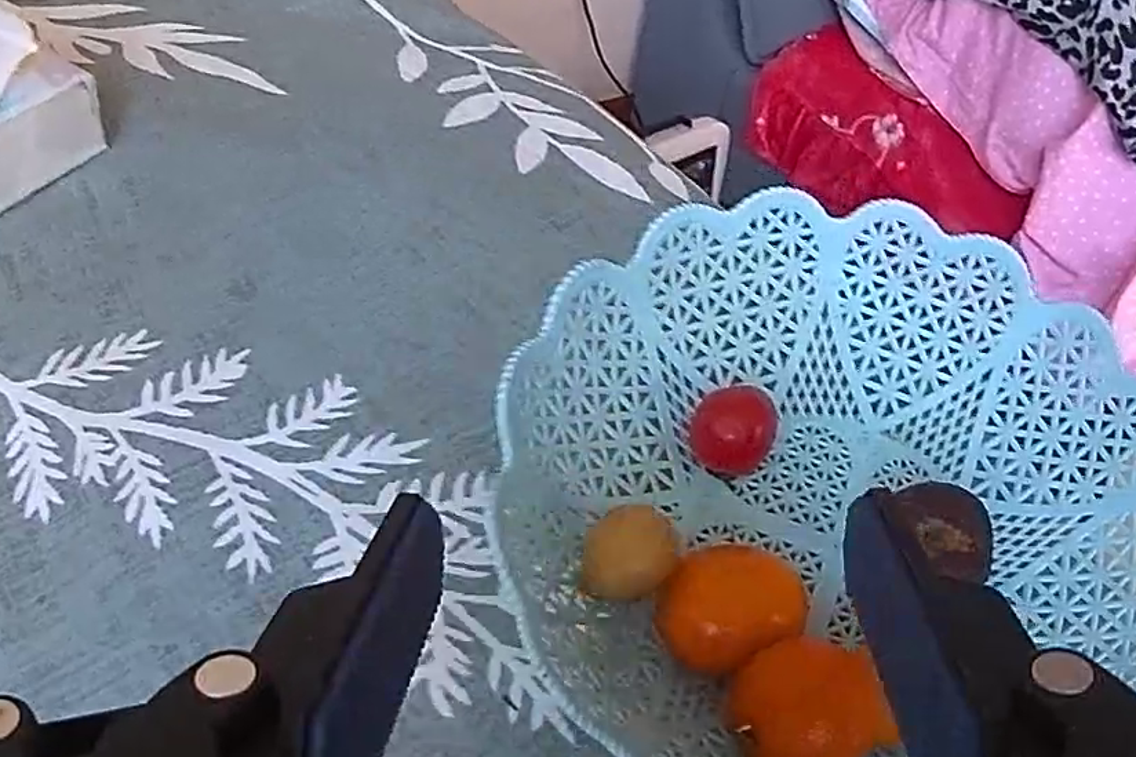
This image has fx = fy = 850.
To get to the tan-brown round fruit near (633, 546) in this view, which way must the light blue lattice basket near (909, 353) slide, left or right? Left.
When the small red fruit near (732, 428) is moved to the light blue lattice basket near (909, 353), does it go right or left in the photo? Right.
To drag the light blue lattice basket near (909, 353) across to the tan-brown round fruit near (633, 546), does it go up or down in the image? Down.
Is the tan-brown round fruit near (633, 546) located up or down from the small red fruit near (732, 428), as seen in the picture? Down.
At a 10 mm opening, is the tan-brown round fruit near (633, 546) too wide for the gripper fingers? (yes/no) Yes.
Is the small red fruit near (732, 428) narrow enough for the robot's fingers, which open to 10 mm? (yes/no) No.
